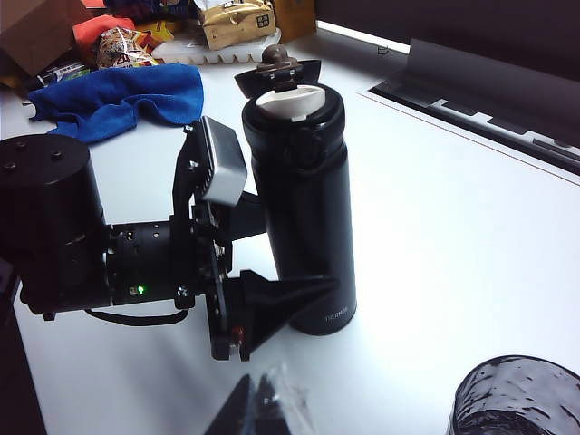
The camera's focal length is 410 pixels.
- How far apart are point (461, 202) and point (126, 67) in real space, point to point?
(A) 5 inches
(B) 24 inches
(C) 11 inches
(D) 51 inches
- (B) 24 inches
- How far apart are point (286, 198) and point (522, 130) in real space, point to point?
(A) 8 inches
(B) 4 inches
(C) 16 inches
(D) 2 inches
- (C) 16 inches
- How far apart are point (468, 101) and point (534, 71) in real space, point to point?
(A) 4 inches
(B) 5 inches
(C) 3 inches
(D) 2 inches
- (A) 4 inches
